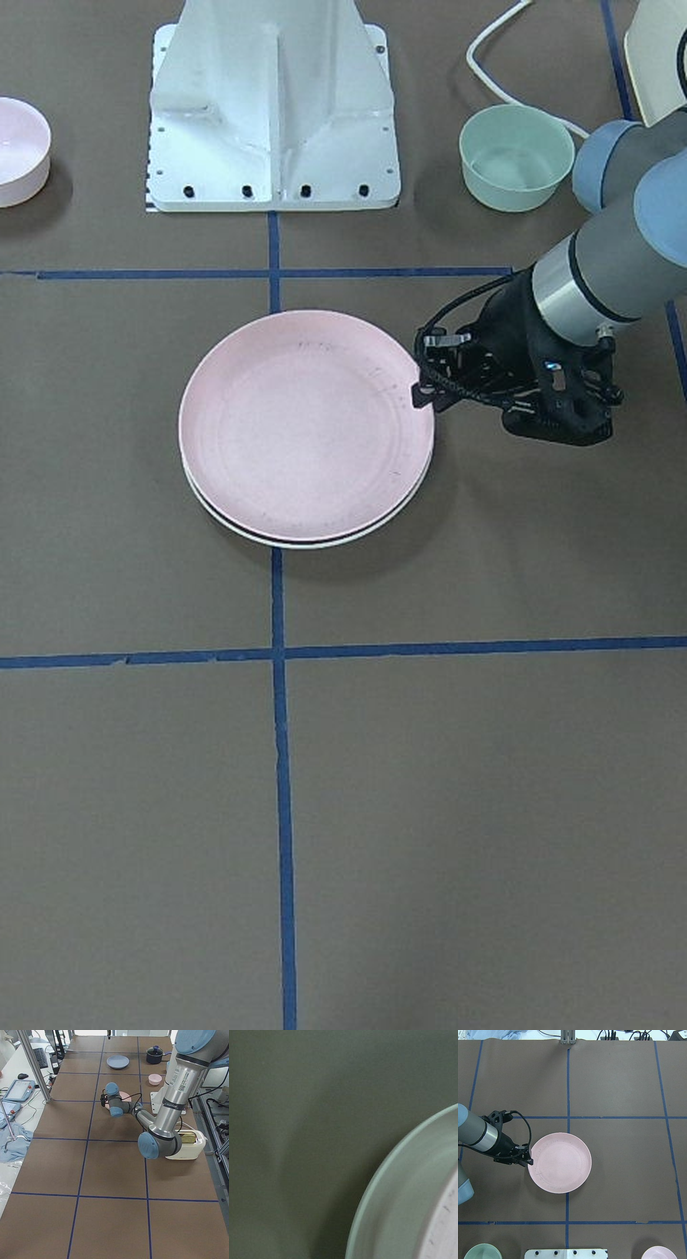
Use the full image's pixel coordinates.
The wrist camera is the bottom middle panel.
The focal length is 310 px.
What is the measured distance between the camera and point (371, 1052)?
0.201 meters

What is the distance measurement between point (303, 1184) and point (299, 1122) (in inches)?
1.50

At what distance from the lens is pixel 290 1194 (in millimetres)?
193

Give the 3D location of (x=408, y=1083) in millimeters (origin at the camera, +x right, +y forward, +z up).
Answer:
(44, 213, 42)

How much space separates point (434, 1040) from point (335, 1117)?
91 millimetres

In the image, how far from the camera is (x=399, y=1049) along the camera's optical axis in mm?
208

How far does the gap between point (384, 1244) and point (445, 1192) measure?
79 millimetres

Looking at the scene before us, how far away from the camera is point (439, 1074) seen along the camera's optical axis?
221 millimetres

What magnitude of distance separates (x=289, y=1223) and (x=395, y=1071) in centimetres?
11.9

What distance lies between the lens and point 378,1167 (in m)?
0.211

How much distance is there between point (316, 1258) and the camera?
0.203 meters

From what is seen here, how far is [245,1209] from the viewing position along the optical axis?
7.32 inches

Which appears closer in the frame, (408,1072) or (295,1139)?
(295,1139)

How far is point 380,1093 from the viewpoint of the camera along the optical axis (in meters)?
0.206

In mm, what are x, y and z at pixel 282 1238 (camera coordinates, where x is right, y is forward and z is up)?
(-37, 195, -57)

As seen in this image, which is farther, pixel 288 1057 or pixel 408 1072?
pixel 408 1072
